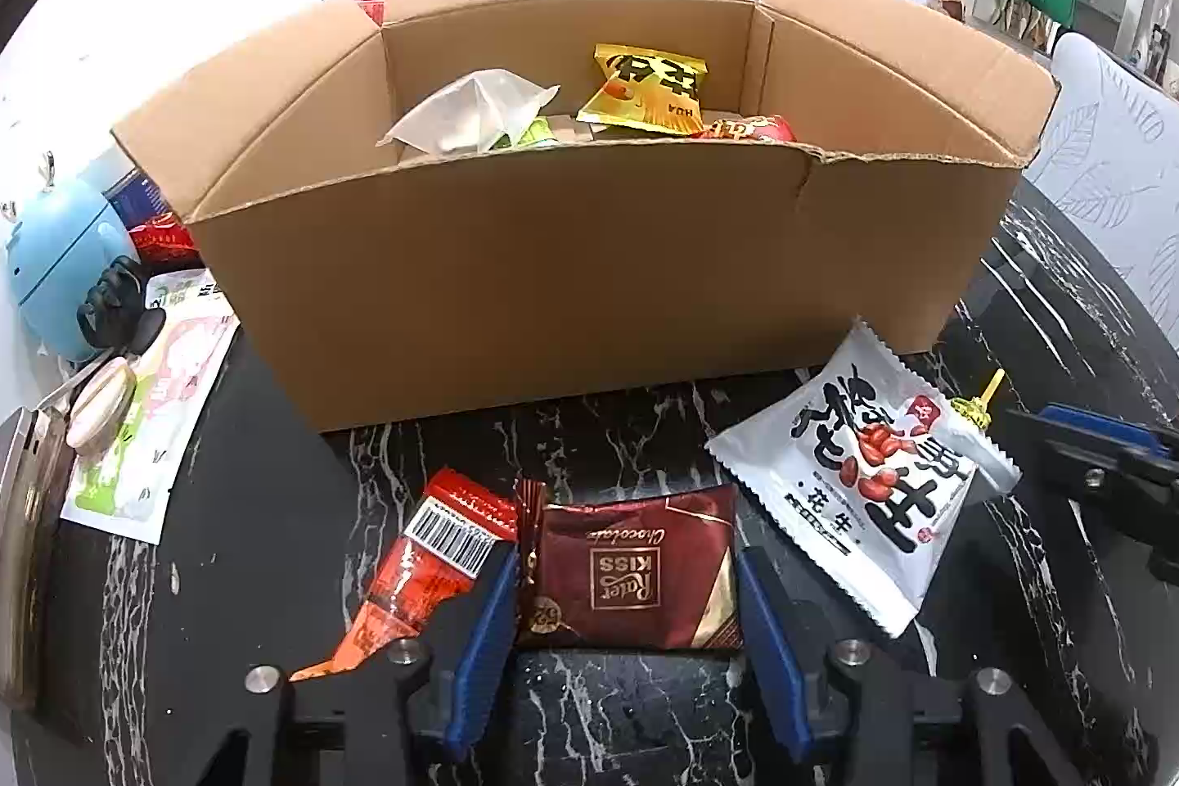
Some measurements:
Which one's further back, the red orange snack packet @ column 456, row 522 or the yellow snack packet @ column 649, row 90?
My answer is the yellow snack packet.
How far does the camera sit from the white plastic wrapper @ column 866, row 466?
I'd estimate 12.3 cm.
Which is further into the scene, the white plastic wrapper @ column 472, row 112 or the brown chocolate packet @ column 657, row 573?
The more distant is the white plastic wrapper.
